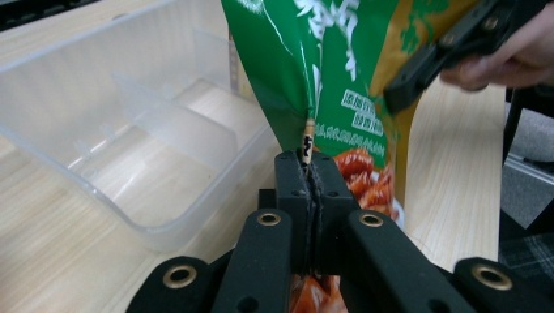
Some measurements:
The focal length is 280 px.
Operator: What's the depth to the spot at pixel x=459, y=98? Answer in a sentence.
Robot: In camera coordinates, the spot at pixel x=459, y=98 has a depth of 36.6 cm.
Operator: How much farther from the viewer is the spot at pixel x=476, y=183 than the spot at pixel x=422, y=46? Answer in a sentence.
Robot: Relative to the spot at pixel x=422, y=46, the spot at pixel x=476, y=183 is further back by 10.9 cm.
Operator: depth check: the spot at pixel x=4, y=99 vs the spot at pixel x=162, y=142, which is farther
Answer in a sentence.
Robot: Checking the spot at pixel x=4, y=99 against the spot at pixel x=162, y=142, the farther from the camera turns out to be the spot at pixel x=162, y=142.
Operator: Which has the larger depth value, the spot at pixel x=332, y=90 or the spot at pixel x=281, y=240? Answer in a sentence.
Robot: In this photo, of the spot at pixel x=332, y=90 and the spot at pixel x=281, y=240, the more distant one is the spot at pixel x=332, y=90.
